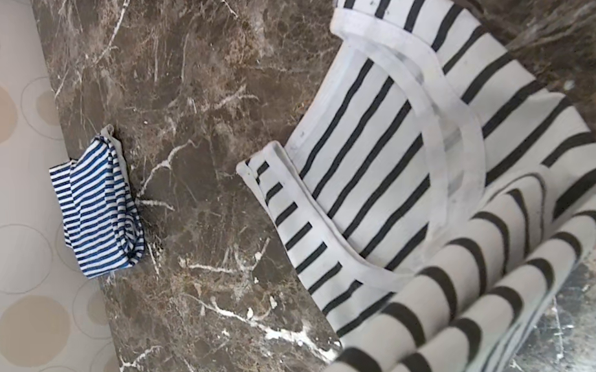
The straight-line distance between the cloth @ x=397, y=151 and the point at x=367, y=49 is 2.3 in.
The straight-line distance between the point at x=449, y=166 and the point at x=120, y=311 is 22.1 in.
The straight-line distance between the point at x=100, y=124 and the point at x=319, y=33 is 15.6 in.
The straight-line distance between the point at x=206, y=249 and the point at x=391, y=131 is 9.7 in.
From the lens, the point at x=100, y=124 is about 22.7 in away.
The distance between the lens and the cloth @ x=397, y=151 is 10.1 in.
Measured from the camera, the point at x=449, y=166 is 9.3 in away.
